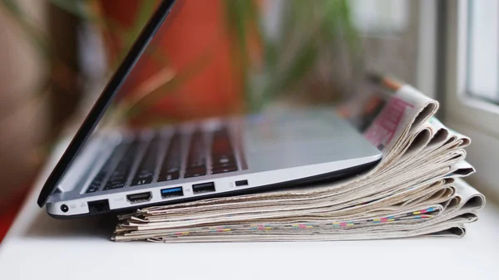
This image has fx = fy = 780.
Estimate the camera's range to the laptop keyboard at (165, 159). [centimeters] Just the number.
51.7
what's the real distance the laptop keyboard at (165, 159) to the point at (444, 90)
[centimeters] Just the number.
24.3
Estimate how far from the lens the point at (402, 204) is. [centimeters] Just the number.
44.3
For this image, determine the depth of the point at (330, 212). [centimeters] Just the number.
44.5
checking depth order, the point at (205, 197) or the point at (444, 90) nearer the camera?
point at (205, 197)
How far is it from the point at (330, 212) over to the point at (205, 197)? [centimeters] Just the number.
7.3
